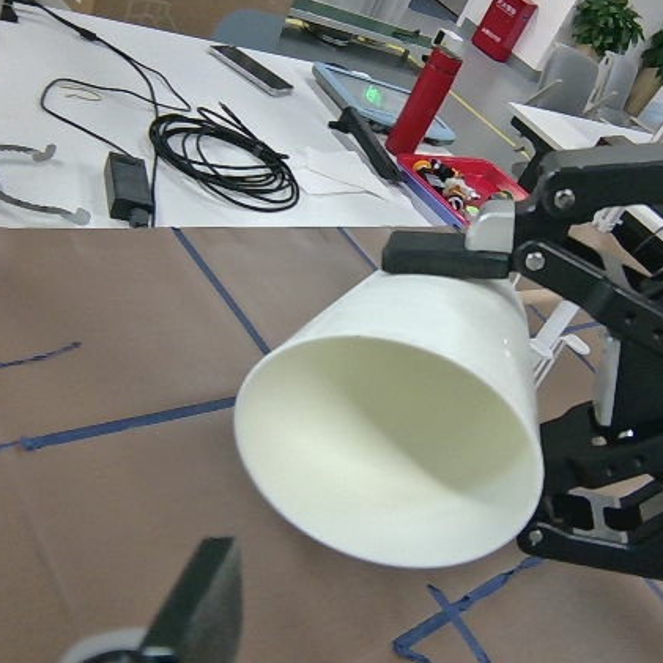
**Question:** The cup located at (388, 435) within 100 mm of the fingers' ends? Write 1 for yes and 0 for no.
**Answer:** 1

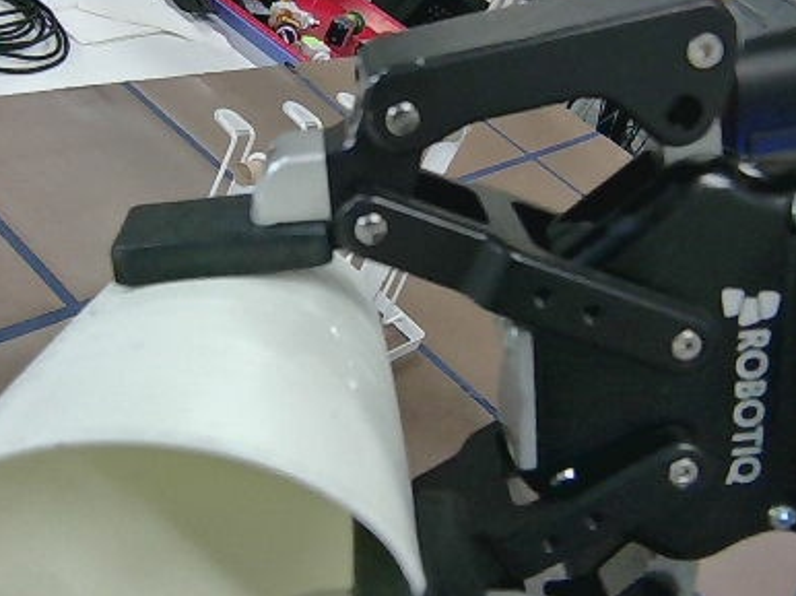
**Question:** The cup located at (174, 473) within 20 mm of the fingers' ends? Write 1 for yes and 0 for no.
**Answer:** 0

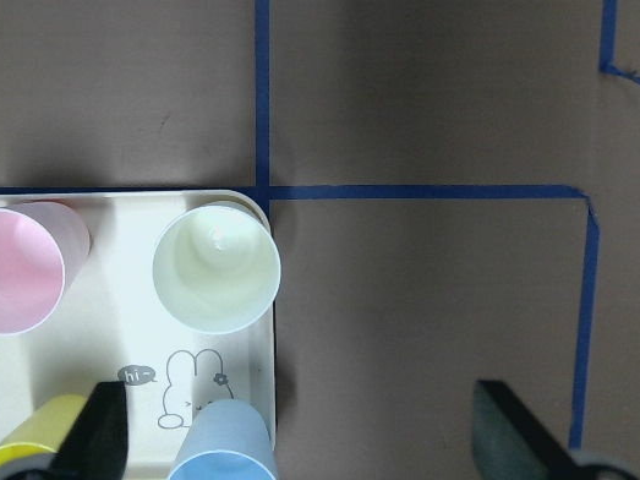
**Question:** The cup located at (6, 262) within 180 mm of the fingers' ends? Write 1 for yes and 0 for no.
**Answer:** 0

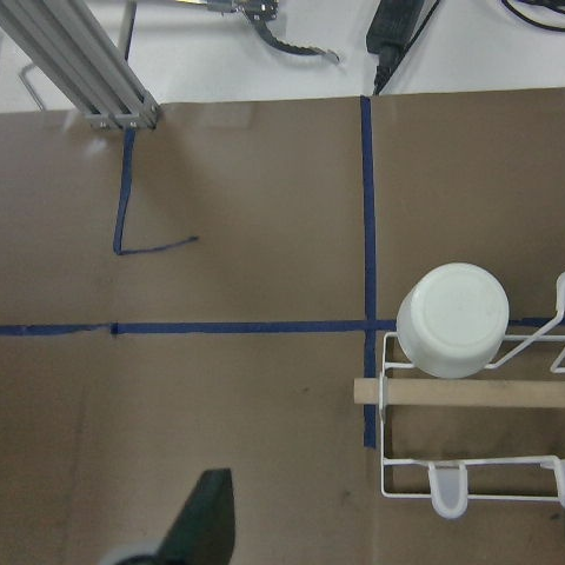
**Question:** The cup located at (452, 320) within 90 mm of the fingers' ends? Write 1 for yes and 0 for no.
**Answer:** 0

